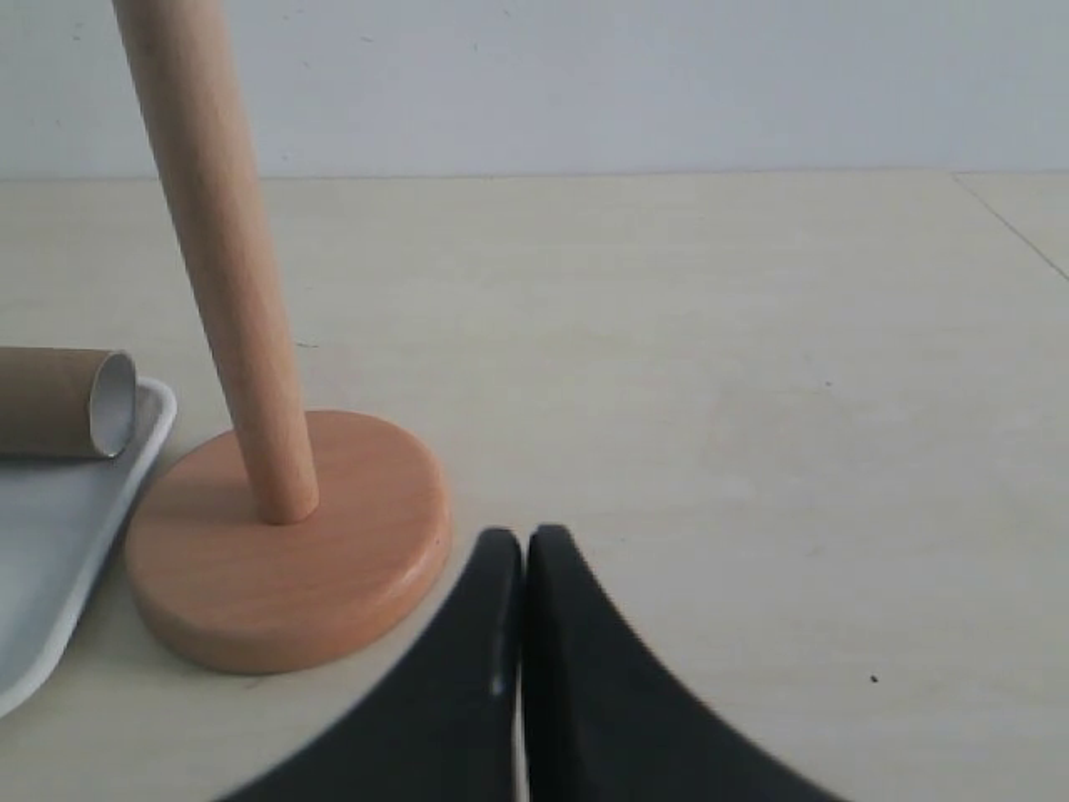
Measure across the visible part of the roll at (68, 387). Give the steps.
Real span ≈ 4.7 cm
Edge pixels: (68, 350), (68, 456)
Span in pixels = 456 - 350 = 106 px
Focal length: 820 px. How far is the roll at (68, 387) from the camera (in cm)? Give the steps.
Depth = focal length * real span / span in pixels = 820 * 4.7 / 106 = 36.4 cm
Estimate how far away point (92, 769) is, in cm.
27.0
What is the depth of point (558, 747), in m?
0.069
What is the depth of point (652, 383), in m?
0.437
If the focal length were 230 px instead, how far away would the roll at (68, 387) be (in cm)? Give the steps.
Depth = focal length * real span / span in pixels = 230 * 4.7 / 106 = 10.2 cm
